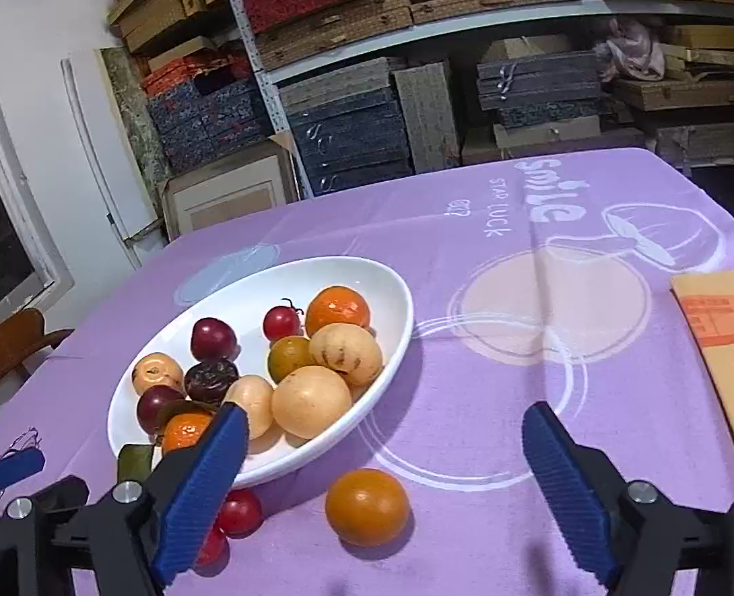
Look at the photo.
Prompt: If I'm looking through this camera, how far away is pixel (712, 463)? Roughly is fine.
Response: Approximately 14 centimetres

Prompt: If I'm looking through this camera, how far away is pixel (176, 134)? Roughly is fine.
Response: Approximately 156 centimetres

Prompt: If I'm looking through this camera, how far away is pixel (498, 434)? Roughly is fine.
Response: Approximately 21 centimetres

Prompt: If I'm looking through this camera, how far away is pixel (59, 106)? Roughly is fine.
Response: Approximately 113 centimetres

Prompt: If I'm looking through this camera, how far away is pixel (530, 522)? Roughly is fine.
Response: Approximately 16 centimetres

